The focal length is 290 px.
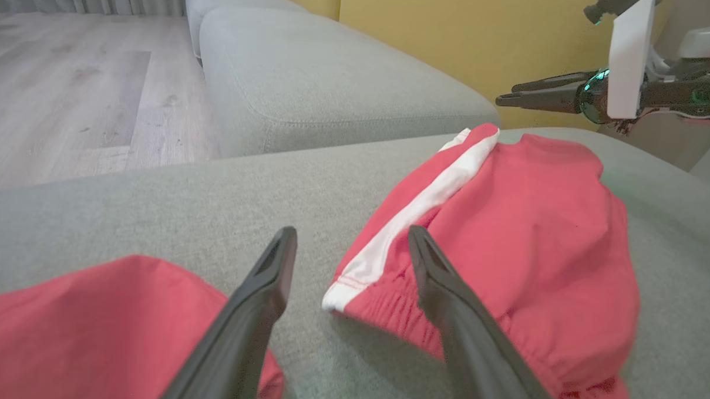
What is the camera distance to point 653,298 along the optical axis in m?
0.18

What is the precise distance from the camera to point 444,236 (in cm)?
15.6

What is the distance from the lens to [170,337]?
0.328 ft

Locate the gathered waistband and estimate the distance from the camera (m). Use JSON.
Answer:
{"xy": [386, 293], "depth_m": 0.119}

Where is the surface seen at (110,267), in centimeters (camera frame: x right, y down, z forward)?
(-9.5, 2.6, 10.6)

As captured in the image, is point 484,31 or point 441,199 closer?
point 441,199

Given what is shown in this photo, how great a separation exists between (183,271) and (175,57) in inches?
77.82

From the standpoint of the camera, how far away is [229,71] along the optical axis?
0.58 m

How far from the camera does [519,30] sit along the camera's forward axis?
631mm

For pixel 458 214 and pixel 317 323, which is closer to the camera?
pixel 317 323

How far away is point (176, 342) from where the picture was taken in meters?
0.10

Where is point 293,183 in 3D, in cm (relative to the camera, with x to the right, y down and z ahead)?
(-4.9, -1.3, 23.0)

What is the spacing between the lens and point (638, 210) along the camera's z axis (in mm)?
270

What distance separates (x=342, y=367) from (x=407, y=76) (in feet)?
1.96

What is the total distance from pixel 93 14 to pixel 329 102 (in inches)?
123.20

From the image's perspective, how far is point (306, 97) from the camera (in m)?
0.47

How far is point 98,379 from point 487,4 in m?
0.89
